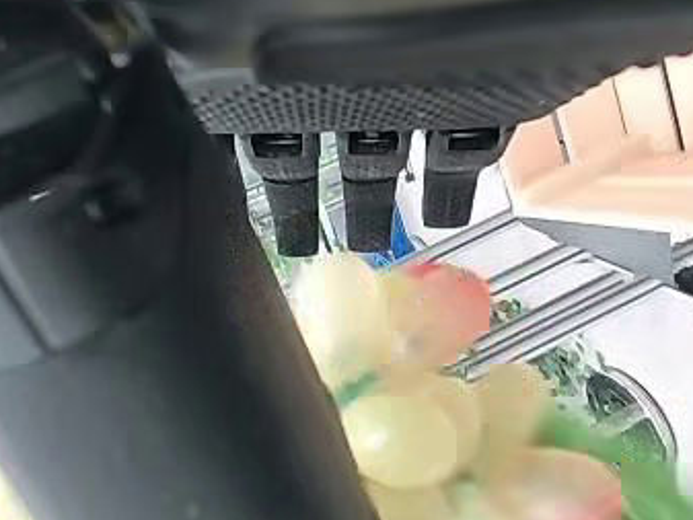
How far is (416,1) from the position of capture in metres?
0.06

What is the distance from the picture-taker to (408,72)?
65 millimetres

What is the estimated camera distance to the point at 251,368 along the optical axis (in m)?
0.07

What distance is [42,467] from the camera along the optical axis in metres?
0.06

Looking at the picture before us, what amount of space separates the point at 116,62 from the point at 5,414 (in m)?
0.04

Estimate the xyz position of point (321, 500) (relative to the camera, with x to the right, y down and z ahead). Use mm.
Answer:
(-3, 31, 78)

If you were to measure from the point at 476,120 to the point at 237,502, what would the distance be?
0.06 meters

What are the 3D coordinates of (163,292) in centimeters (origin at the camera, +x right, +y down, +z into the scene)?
(-1.8, 0.3, 5.9)

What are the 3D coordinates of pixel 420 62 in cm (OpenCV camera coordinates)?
(0.7, -1.9, 6.3)

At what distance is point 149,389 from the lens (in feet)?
0.20

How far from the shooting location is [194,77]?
6.4cm

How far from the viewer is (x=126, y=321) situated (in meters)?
0.06

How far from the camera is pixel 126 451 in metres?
0.06

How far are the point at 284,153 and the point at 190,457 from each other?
8.5 centimetres

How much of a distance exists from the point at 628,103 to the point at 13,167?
61.7 centimetres

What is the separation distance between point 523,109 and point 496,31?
24 mm

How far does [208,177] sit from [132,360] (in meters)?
0.02

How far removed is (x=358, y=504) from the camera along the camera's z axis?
0.09 meters
